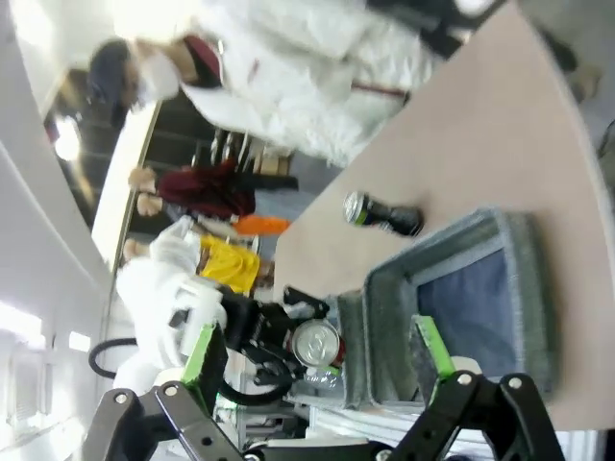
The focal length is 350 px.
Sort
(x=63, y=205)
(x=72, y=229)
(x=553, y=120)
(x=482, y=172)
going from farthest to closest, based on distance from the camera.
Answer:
(x=72, y=229)
(x=63, y=205)
(x=482, y=172)
(x=553, y=120)

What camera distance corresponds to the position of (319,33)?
0.696 m

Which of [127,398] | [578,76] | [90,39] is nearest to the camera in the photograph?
[127,398]

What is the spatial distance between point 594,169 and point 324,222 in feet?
2.465

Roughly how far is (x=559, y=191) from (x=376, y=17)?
58.2 centimetres

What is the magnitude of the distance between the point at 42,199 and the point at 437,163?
322.5 cm

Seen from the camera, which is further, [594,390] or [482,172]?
[482,172]

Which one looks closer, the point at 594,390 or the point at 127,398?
the point at 127,398

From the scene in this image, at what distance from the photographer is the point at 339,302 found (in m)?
0.630

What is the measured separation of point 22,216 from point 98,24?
313.7 centimetres

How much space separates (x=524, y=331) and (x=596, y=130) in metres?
1.087

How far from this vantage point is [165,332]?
1.377 ft

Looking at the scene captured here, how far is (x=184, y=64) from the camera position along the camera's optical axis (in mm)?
770

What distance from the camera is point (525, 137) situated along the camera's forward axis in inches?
15.17

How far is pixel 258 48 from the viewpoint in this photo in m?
0.730

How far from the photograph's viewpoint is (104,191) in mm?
5022

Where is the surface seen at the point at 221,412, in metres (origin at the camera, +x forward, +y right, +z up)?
(2.318, -0.643, -1.283)

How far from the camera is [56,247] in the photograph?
2.883m

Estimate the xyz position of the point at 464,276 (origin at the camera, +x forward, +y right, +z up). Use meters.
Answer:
(0.459, 0.219, -0.053)

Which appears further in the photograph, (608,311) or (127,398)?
(608,311)

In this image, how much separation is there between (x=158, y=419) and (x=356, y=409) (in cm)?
65.8

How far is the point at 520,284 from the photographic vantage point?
30.3 centimetres

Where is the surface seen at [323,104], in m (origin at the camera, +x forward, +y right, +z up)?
(0.833, 0.037, 0.336)
